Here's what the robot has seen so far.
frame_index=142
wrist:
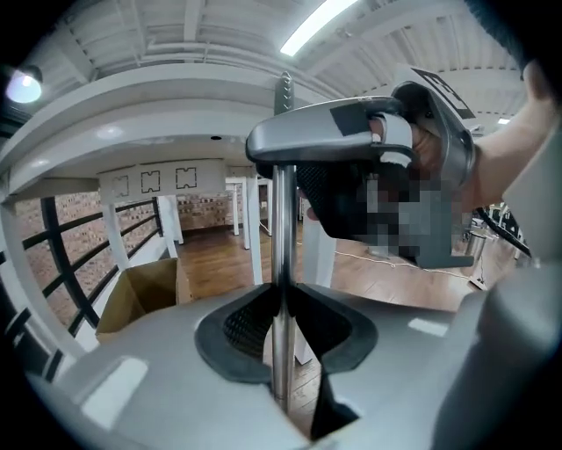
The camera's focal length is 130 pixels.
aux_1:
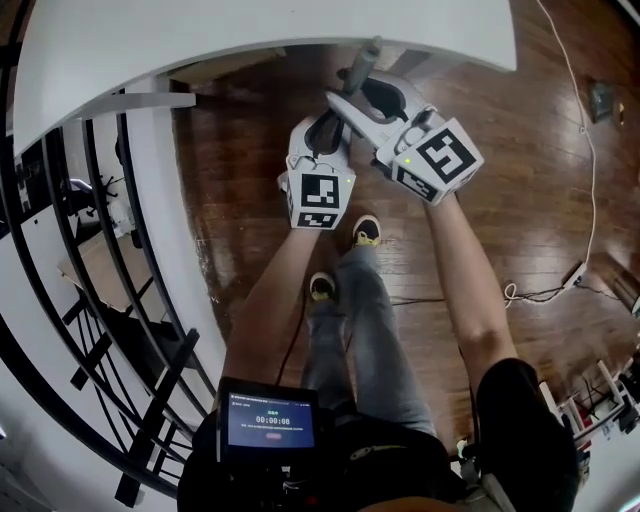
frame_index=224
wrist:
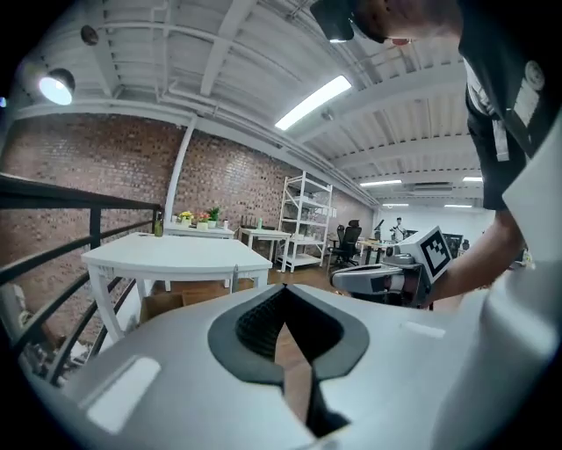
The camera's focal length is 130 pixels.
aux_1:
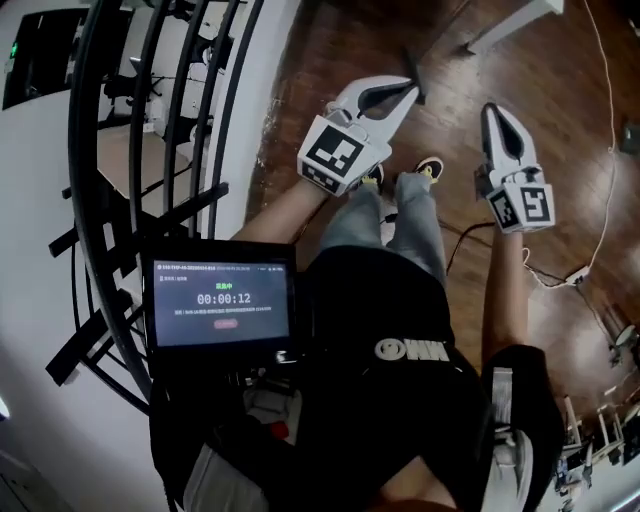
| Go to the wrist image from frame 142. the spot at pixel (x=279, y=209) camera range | 93 millimeters |
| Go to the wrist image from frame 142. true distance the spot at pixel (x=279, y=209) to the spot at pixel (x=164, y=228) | 1220 millimeters |
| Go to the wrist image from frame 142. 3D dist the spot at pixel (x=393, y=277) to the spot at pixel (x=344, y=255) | 479 millimeters |
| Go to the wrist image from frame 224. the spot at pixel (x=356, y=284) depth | 171 millimeters |
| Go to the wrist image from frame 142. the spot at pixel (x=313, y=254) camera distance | 249 millimeters |
